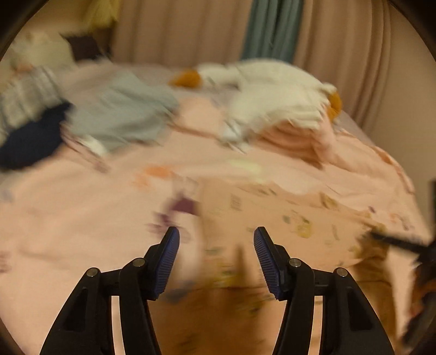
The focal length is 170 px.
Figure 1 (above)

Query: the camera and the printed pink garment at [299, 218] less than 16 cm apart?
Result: no
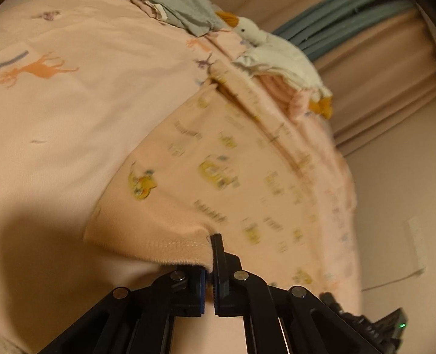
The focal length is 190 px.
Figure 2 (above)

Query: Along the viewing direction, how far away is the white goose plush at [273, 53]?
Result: ~52.2 cm
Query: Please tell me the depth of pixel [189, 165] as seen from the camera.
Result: ~15.2 cm
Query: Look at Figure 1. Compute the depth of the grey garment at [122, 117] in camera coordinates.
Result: ~32.8 cm
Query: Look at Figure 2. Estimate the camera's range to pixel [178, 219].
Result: ~11.6 cm
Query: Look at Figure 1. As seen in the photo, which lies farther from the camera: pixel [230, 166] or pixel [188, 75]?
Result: pixel [188, 75]
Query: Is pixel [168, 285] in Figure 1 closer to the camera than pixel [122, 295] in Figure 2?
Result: no
